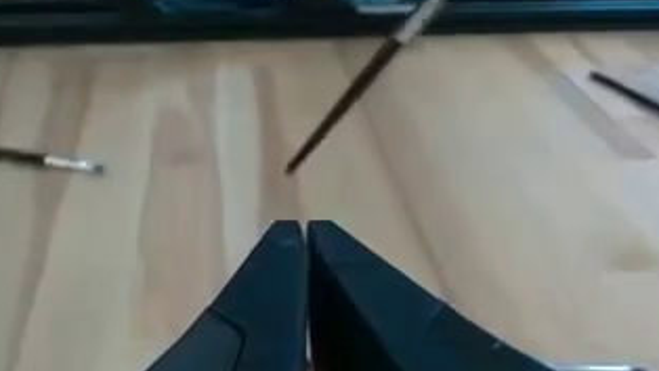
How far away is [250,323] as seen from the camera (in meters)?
0.072

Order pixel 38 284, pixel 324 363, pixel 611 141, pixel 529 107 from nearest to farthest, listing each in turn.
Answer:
pixel 324 363, pixel 38 284, pixel 611 141, pixel 529 107

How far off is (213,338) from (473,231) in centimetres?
30.6

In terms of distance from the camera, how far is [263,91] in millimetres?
483

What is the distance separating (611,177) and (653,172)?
0.027 metres

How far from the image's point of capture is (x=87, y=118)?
0.434 metres

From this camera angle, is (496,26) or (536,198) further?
(496,26)

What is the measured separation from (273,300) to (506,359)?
0.083ft

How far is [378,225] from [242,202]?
7.3 centimetres

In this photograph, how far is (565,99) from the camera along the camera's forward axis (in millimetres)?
494

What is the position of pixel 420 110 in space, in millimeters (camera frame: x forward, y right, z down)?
(471, 60, -52)

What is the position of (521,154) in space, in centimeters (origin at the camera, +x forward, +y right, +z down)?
(43.0, 11.5, -2.0)

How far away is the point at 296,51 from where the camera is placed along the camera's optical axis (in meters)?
0.543

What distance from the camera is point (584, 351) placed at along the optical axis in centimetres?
30.0

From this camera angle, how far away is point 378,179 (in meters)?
0.398

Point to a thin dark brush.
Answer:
(359, 82)

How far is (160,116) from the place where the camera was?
44.3 centimetres

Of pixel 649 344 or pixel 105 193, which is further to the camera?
pixel 105 193
